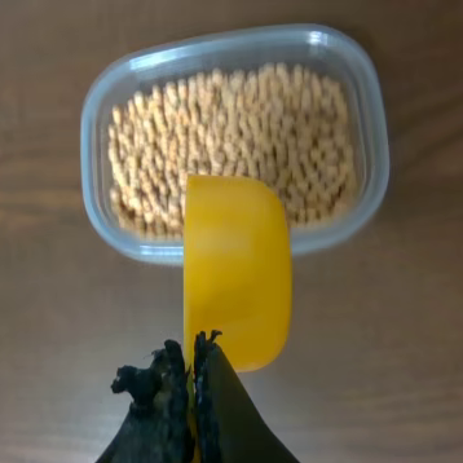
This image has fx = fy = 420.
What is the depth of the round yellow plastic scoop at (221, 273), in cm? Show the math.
Physical size ≈ 3.0 cm
Edge pixels: (184, 273), (290, 273)
Size in pixels = 290 - 184 = 106 px
Depth = focal length · physical size / size in pixels = 420 · 3.0 / 106 = 11.9 cm
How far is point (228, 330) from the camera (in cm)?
11.2
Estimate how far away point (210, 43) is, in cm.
23.1
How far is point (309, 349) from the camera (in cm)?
26.6
